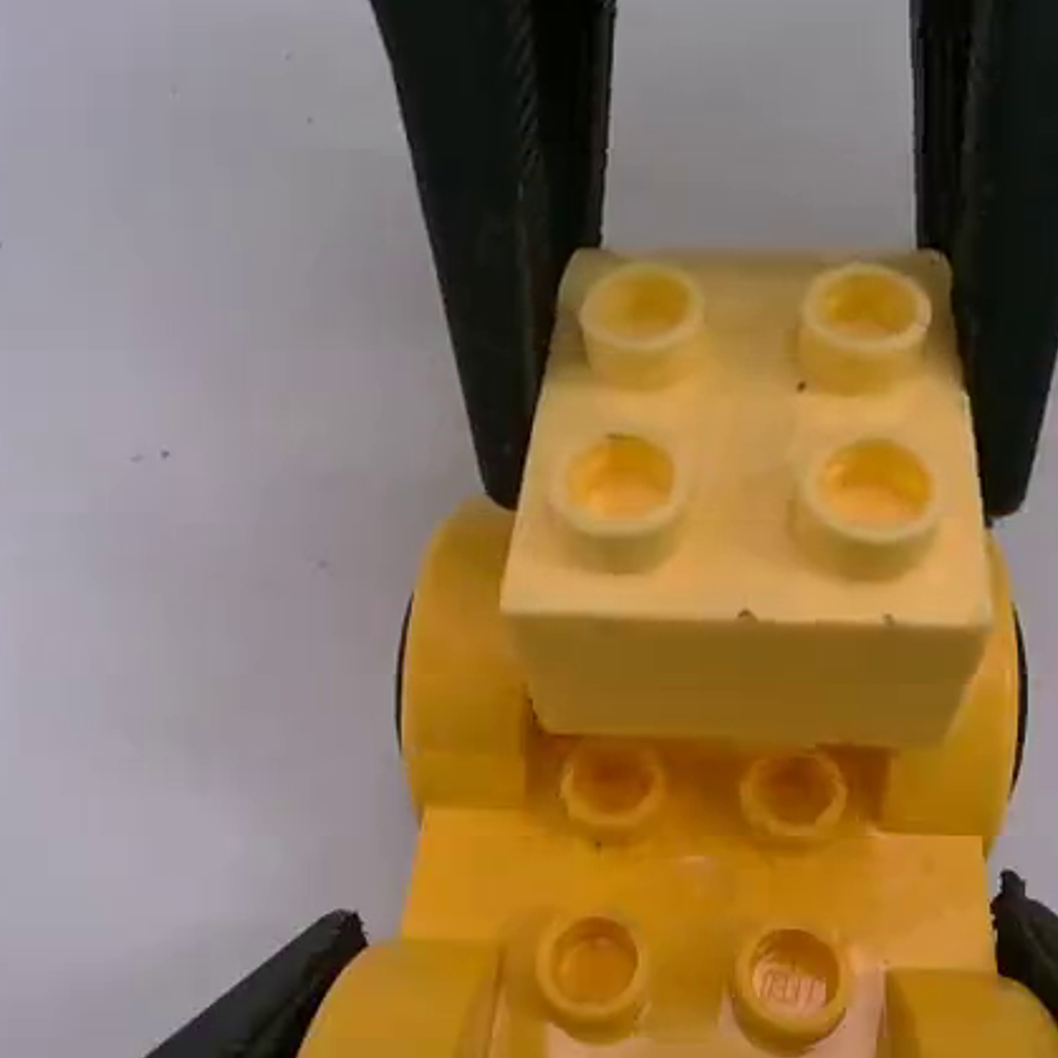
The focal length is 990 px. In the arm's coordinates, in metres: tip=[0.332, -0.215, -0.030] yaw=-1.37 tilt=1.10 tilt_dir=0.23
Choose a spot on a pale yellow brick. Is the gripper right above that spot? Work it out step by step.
Pale yellow brick: pixel (743, 405)
Going straight down, the gripper lands at: (680, 960)
Gap right in the picture ≈ 0.008 m
Gap up in the picture ≈ 0.028 m
Picture right, in the arm's axes = (cos(yaw), sin(yaw)) = (cos(-1.37), sin(-1.37)) = (0.199, -0.980)
Picture up, in the arm's axes = (-sin(yaw), cos(yaw)) = (0.980, 0.199)
Move = gap right × picture right + gap up × picture up = 0.008 × (0.199, -0.980) + 0.028 × (0.980, 0.199) = (0.029, -0.002) m
Target = tip + move = (0.332, -0.215) + (0.029, -0.002) = (0.361, -0.217) m
Length of the move = √(0.029² + (-0.002)²) = 0.029 m
Lined up (within 0.02 m)? 0.029 ≥ 0.02, so no
